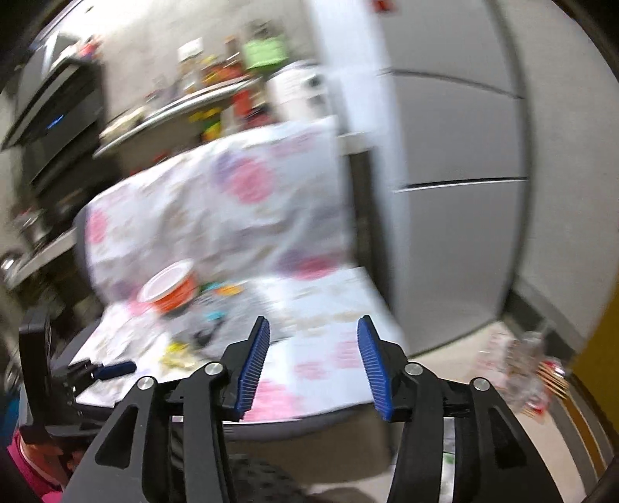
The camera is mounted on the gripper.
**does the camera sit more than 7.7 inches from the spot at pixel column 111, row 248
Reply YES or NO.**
YES

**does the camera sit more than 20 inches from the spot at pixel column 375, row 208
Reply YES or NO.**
YES

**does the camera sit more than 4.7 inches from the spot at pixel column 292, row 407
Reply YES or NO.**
YES

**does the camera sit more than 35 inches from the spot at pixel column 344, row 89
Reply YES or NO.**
NO

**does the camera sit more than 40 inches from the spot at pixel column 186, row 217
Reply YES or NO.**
NO

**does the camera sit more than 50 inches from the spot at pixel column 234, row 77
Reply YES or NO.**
NO

